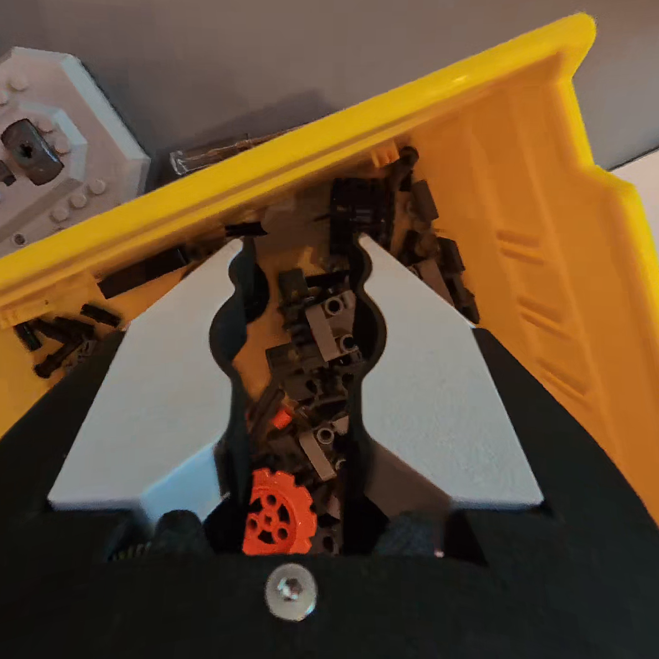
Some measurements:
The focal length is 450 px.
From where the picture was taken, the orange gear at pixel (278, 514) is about 0.201 metres away.
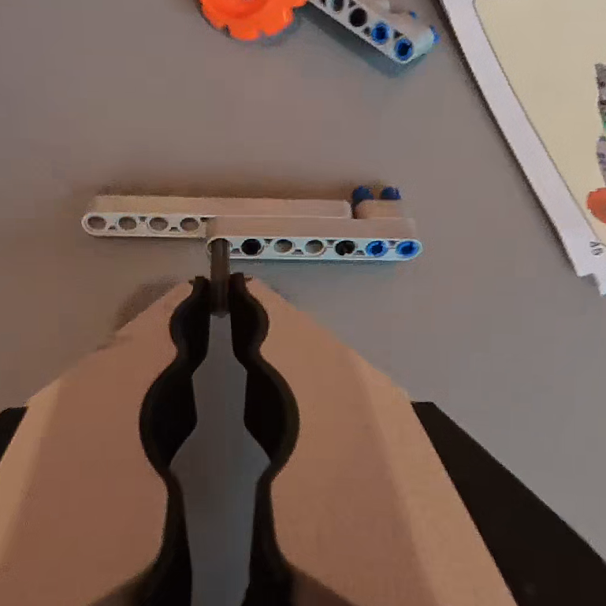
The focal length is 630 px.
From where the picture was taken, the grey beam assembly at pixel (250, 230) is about 0.159 metres away.
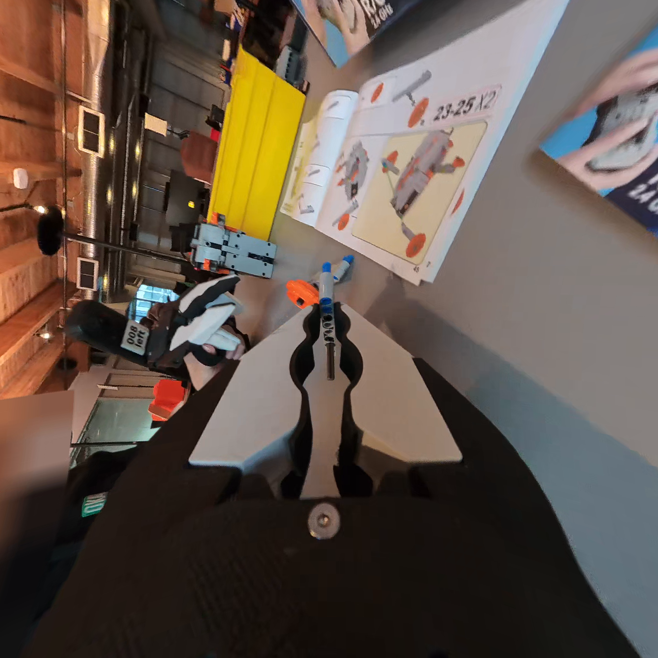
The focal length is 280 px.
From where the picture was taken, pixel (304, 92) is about 0.424 metres away.
